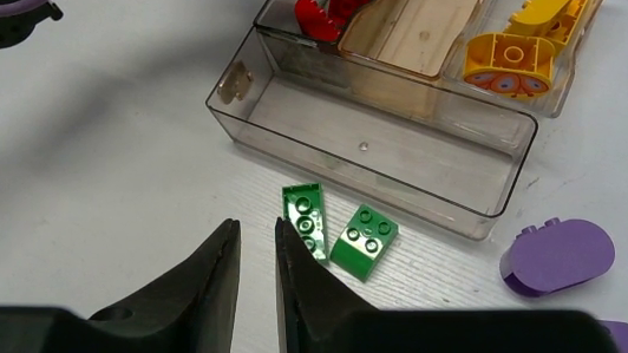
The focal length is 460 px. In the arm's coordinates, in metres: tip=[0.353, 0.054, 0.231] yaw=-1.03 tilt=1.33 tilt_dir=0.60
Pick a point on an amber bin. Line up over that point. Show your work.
Amber bin: pixel (425, 8)
Going straight down, the gripper lands at: (335, 323)
Error right in the picture: about 0.097 m
Error up in the picture: about 0.273 m
Picture right, in the arm's axes = (cos(yaw), sin(yaw)) = (cos(-1.03), sin(-1.03)) = (0.515, -0.857)
Picture up, in the arm's axes = (-sin(yaw), cos(yaw)) = (0.857, 0.515)
Move = error right * picture right + error up * picture up = 0.097 * (0.515, -0.857) + 0.273 * (0.857, 0.515) = (0.284, 0.057) m
New position = tip + move = (0.353, 0.054) + (0.284, 0.057) = (0.637, 0.111) m
Length of the move = sqrt(0.284^2 + 0.057^2) = 0.290 m
Lined up to begin with (within 0.02 m)? 0.290 >= 0.02, so no
